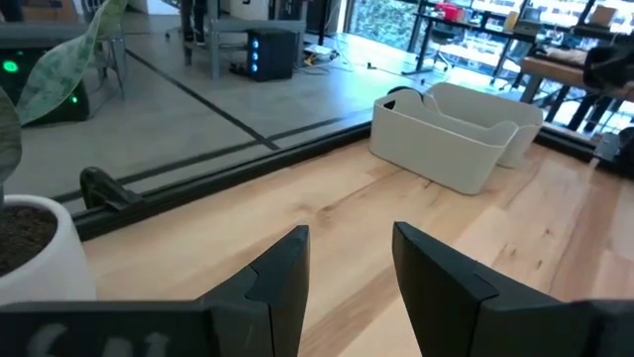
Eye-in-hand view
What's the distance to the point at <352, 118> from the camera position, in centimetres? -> 279.9
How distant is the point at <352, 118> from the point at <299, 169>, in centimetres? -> 243.1
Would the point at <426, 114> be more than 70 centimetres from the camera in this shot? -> Nope.
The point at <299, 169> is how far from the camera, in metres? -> 0.447
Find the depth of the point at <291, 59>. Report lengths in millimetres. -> 3413
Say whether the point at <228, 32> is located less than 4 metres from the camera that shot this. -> Yep.
